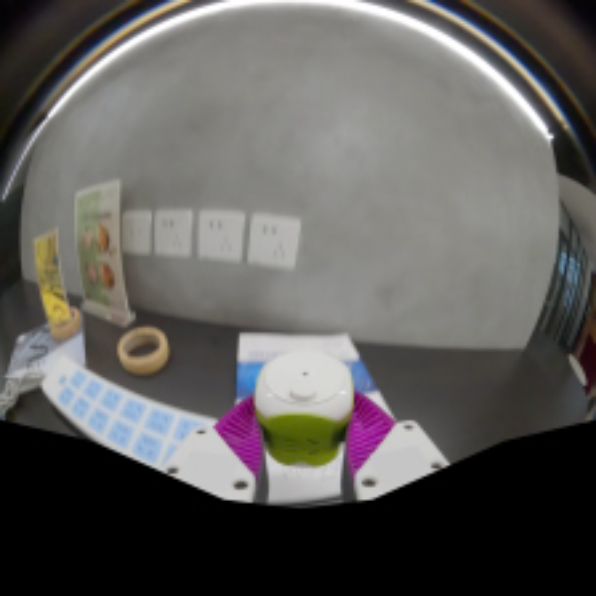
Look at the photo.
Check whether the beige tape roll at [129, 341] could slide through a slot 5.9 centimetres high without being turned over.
yes
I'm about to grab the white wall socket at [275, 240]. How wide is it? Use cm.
8.5
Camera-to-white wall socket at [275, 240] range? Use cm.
40.1
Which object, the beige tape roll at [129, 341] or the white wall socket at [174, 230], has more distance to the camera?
white wall socket
